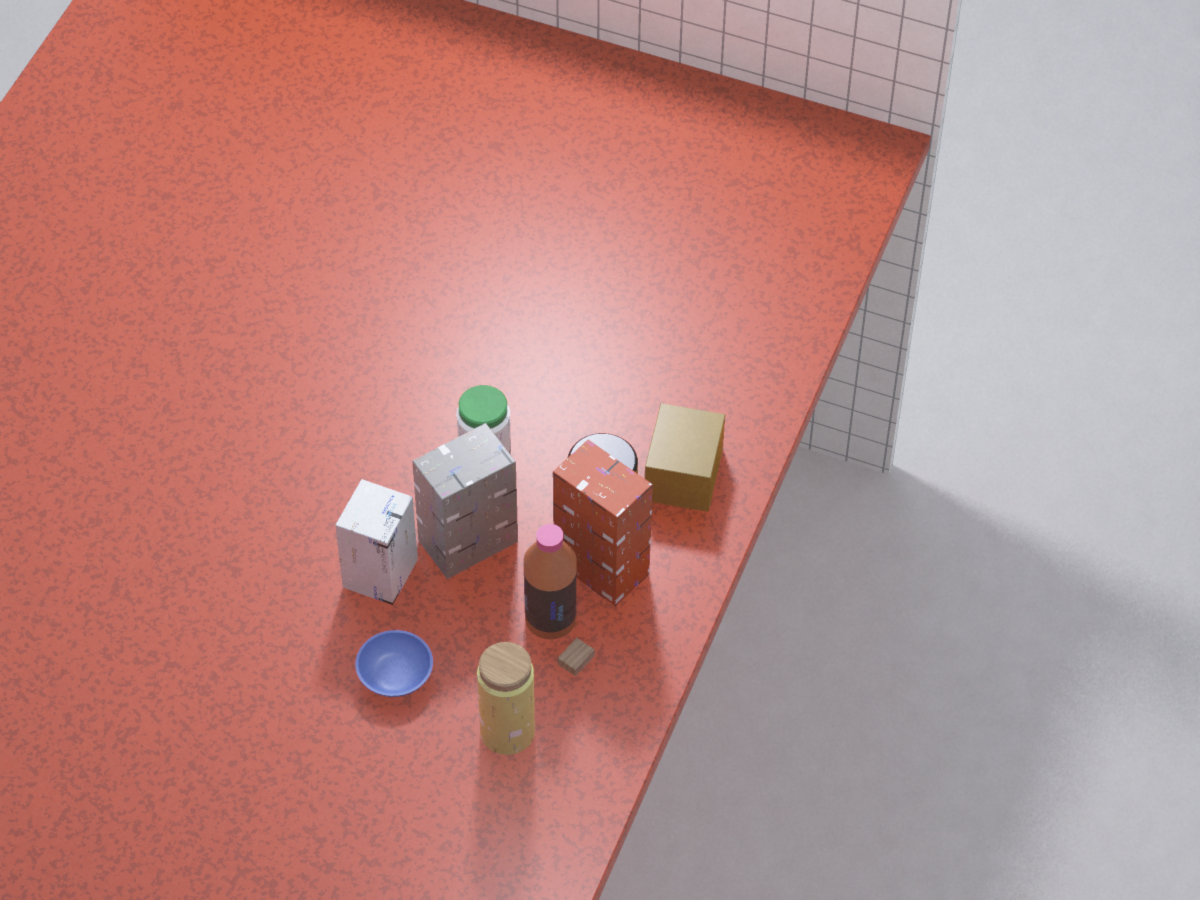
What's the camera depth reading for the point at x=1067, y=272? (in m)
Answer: In this image, the depth of the point at x=1067, y=272 is roughly 4.68 m.
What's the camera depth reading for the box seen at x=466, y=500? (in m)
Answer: In this image, the depth of the box seen at x=466, y=500 is roughly 3.31 m.
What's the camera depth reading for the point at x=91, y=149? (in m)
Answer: In this image, the depth of the point at x=91, y=149 is roughly 3.80 m.
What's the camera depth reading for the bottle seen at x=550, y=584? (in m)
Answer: In this image, the depth of the bottle seen at x=550, y=584 is roughly 3.27 m.
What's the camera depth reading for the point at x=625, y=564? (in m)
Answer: In this image, the depth of the point at x=625, y=564 is roughly 3.34 m.
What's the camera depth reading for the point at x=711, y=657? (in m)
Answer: In this image, the depth of the point at x=711, y=657 is roughly 4.24 m.
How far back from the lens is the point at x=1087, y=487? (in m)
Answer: The point at x=1087, y=487 appears at a camera distance of 4.43 m.
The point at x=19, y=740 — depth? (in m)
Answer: The camera is separated from the point at x=19, y=740 by 3.27 m.
